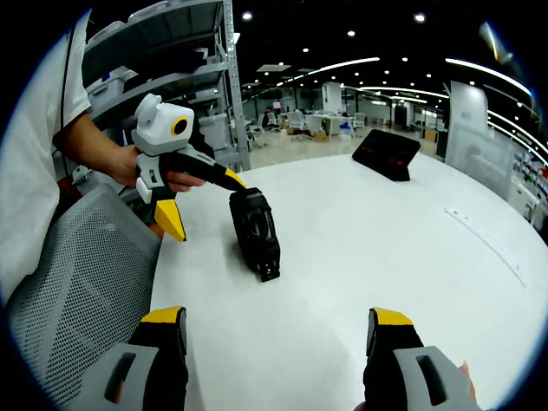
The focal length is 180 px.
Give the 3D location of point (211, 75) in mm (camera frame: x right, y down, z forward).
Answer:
(-348, -727, 791)

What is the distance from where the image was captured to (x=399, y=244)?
0.230 metres

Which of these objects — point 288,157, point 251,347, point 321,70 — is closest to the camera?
point 251,347

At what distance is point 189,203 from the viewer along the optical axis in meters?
0.408

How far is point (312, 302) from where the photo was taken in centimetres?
17.3

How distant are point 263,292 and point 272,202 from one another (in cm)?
20.5

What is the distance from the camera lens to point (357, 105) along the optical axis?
472.7 centimetres

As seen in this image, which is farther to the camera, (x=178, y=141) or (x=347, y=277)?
(x=178, y=141)

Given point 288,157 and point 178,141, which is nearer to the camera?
point 178,141

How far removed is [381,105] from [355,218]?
6.217m

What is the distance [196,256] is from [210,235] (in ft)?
0.164

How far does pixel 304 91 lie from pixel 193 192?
6081mm

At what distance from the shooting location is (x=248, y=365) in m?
0.117

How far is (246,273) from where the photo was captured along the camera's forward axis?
21.8cm

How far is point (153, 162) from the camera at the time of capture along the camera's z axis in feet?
0.633

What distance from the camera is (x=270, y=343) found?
0.447 feet

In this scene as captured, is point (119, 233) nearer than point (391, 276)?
No

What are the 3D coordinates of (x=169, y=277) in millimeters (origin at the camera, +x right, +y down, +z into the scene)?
(-149, 98, 215)

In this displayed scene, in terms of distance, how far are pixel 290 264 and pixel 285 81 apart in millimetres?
6237

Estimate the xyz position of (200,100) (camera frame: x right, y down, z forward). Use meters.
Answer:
(-0.746, -1.090, 1.552)

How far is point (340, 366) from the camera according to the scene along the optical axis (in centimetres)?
10.7

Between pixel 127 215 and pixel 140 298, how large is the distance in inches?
5.84

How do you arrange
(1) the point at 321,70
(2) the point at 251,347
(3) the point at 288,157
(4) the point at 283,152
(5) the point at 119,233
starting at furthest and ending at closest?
(1) the point at 321,70 → (4) the point at 283,152 → (3) the point at 288,157 → (5) the point at 119,233 → (2) the point at 251,347
